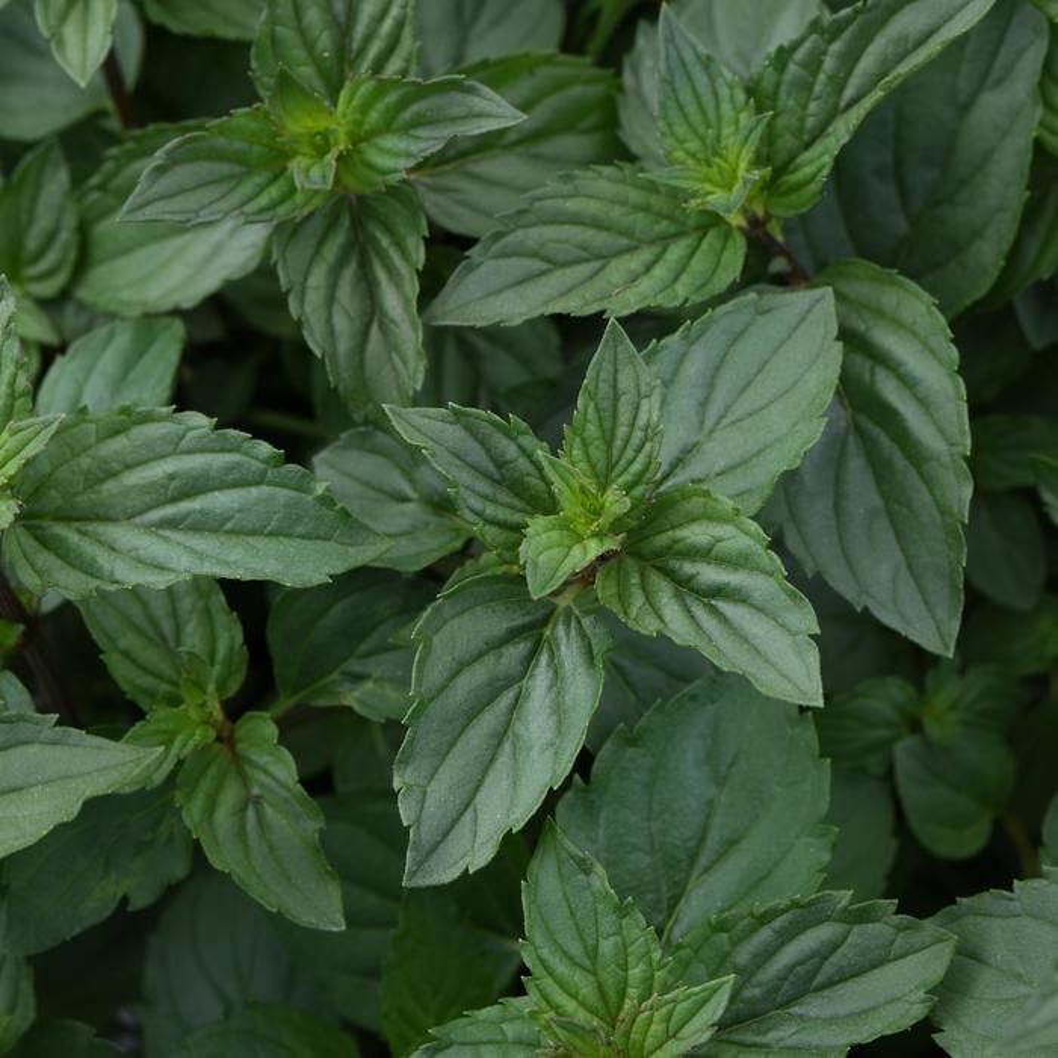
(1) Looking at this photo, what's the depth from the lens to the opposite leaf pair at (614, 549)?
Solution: The range from the camera to the opposite leaf pair at (614, 549) is 32.7 cm.
